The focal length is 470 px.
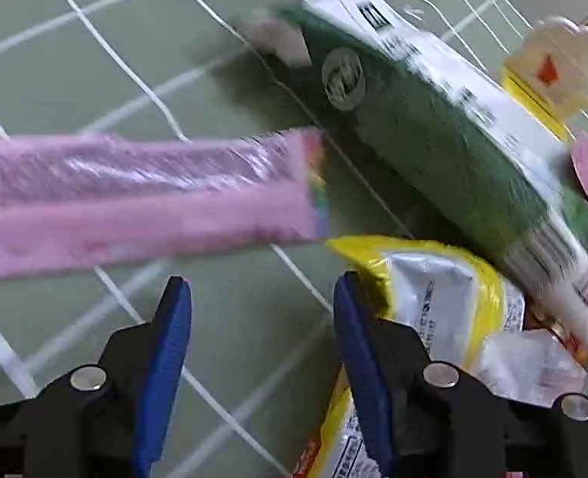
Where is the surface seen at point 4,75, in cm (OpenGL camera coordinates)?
(-9.3, 5.0, -12.3)

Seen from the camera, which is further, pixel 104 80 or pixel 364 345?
pixel 104 80

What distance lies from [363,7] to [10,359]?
0.551 feet

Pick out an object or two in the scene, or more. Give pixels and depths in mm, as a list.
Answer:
- pink wrapper (136, 202): 132 mm
- yellow wrapper (426, 301): 126 mm
- green packet (434, 134): 146 mm

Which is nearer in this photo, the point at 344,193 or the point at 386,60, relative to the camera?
the point at 386,60

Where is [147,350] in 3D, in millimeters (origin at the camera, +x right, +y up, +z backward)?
(-28, -22, -87)

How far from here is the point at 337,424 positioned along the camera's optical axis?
0.394 feet

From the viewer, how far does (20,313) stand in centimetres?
10.7

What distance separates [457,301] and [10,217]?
4.95 inches

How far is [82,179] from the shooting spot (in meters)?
0.125

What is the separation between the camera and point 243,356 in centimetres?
13.4

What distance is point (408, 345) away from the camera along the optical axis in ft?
0.298

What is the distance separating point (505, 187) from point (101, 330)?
12.8 centimetres

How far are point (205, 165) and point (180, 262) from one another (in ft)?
0.106

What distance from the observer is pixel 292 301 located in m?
0.147

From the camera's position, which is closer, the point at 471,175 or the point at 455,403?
the point at 455,403

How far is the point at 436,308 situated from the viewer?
12.6cm

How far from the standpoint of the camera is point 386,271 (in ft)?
0.401
